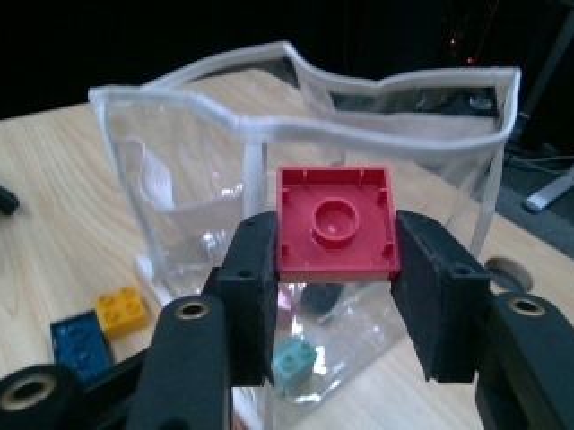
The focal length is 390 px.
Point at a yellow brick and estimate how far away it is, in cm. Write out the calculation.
Location: (121, 312)
Edges: (113, 292), (127, 331)
Size in the image = sqrt((127 - 113)^2 + (331 - 292)^2) = 41 px
Real size: about 3.3 cm
Distance from the camera = focal length * real size / size in the image = 390 * 3.3 / 41 = 31.4 cm
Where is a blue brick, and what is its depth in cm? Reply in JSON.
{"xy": [79, 344], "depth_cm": 28.2}
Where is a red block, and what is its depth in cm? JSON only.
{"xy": [338, 237], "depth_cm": 10.1}
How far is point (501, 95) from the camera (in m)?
0.27
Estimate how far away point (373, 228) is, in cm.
11.2
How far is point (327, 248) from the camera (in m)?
0.11
